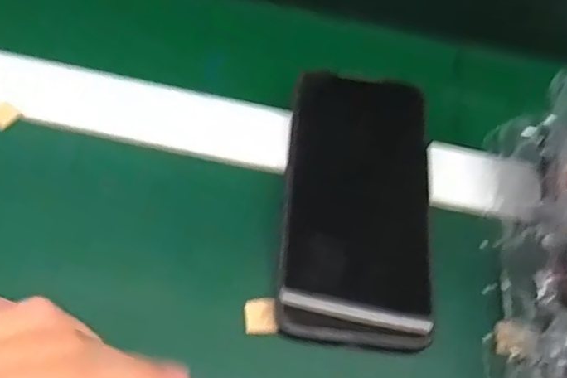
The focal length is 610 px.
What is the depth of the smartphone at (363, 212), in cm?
32.0
